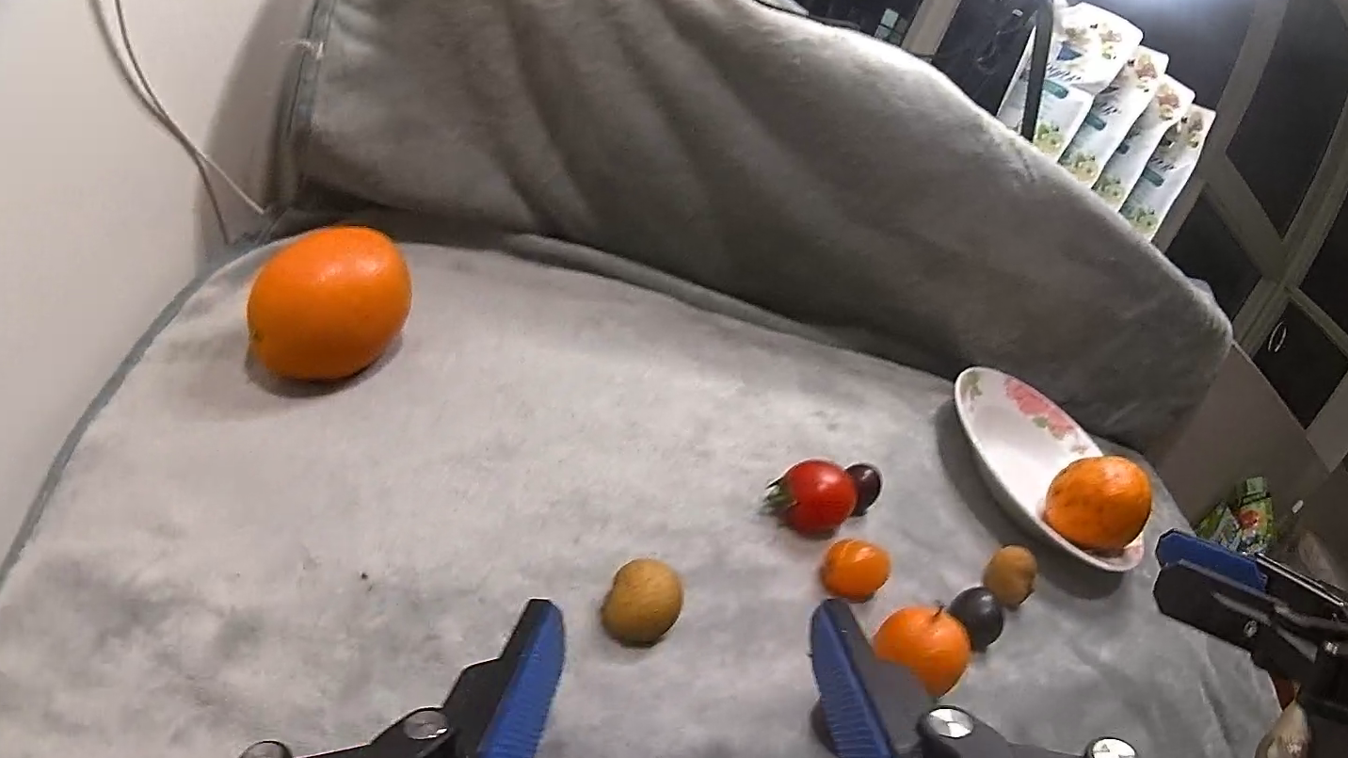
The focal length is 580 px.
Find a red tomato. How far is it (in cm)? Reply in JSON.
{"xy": [811, 497], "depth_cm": 23.7}
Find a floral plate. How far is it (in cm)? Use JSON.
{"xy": [1020, 438], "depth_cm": 38.1}
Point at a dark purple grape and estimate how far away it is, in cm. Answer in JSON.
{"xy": [979, 612], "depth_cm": 22.5}
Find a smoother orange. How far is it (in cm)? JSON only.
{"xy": [330, 302], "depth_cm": 18.6}
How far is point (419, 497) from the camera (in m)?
0.190
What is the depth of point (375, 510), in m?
0.179
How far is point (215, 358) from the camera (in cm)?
19.2
